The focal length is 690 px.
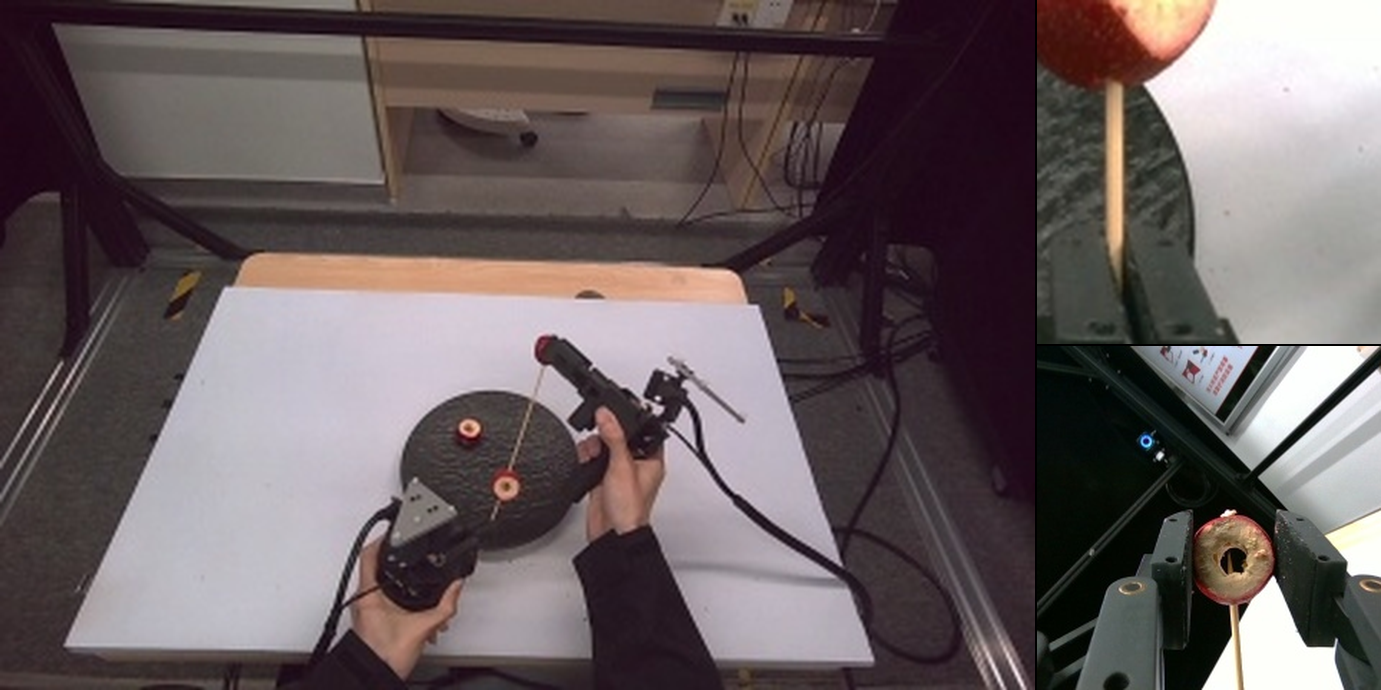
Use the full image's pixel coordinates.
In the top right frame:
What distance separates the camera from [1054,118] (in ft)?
0.68

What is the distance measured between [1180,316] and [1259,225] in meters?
0.15

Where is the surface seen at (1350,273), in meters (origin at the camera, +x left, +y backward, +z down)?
(-0.043, -0.232, 0.033)

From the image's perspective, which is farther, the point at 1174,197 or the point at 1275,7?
the point at 1275,7

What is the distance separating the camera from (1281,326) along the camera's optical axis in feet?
0.67

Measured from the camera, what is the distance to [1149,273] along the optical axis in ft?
0.30

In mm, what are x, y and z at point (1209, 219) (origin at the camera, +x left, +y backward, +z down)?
(1, -224, 15)

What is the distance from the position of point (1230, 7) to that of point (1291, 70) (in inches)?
1.84

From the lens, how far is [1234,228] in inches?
8.90

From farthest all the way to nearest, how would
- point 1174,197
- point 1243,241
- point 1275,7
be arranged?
point 1275,7 > point 1243,241 > point 1174,197

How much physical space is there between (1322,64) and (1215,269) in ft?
0.48

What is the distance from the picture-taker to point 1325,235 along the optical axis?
0.24 meters

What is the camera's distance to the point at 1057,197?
0.18 metres

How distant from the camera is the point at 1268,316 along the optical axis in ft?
0.67

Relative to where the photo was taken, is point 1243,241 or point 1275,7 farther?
point 1275,7

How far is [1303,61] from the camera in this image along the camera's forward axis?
32.4 cm

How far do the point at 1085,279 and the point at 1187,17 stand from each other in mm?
38
